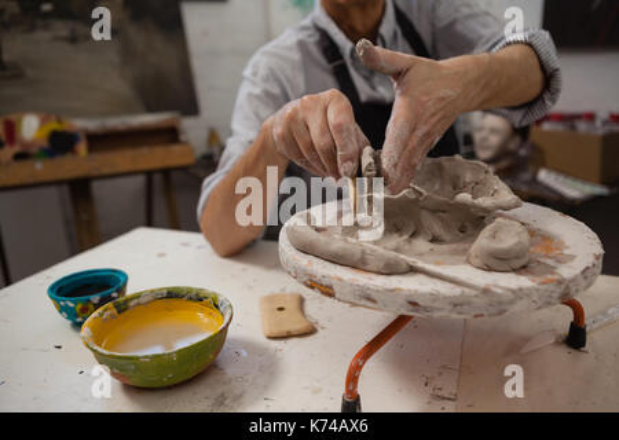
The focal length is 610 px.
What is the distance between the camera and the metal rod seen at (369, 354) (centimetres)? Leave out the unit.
50.0
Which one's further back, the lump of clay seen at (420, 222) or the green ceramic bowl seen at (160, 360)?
lump of clay
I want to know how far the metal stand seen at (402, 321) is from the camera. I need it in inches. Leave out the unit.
20.8
